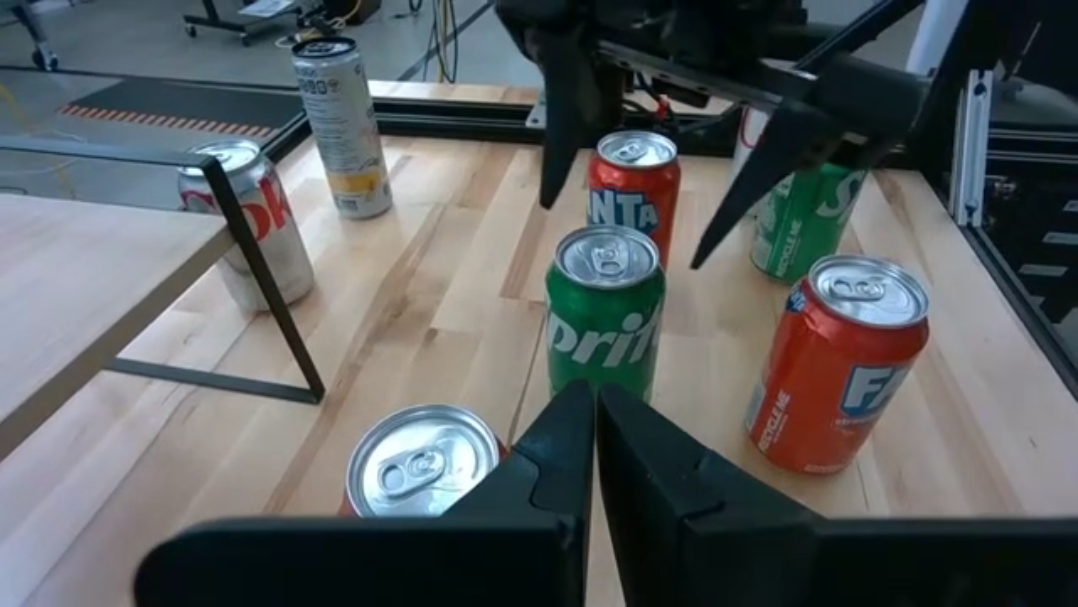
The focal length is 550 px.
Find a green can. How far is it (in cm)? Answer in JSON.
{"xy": [603, 275], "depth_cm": 27.3}
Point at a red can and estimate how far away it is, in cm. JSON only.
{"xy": [851, 336], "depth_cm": 25.1}
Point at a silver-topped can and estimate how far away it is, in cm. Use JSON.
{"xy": [428, 452], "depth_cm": 20.0}
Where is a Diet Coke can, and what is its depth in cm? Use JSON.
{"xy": [248, 167], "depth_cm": 37.4}
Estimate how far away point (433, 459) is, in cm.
19.7
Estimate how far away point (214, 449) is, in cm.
34.3
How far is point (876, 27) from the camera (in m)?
0.514
